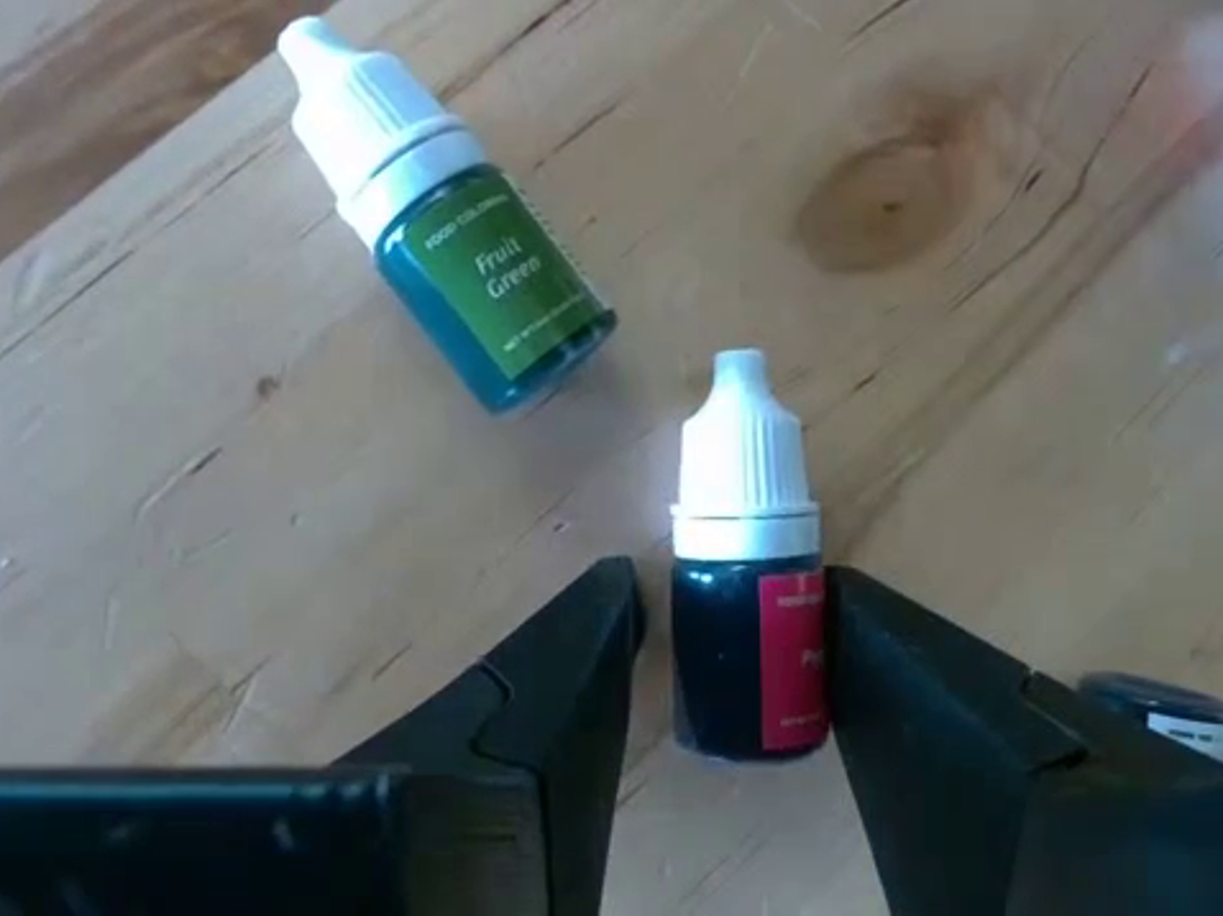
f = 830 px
Pulling a string tight with the dark food coloring bottle located at (748, 623) as the anchor and the green bottle located at (466, 252) as the far end, which way does it stretch in the image, left or right? -> left
Would the dark food coloring bottle located at (748, 623) have to shift right in the image to move horizontally toward the green bottle located at (466, 252)? -> no
